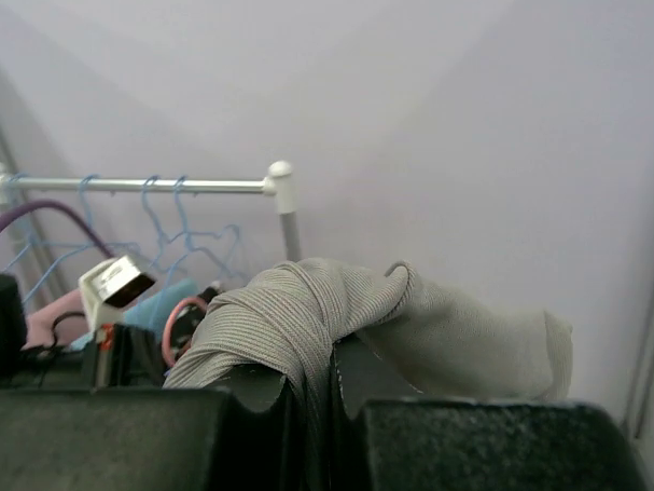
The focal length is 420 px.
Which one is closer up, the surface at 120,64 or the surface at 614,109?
The surface at 614,109.
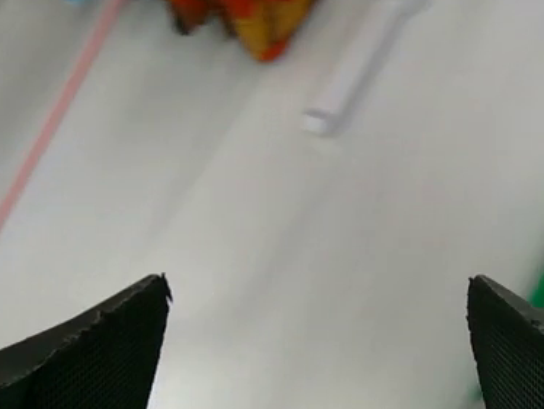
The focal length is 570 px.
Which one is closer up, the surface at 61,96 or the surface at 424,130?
The surface at 424,130.
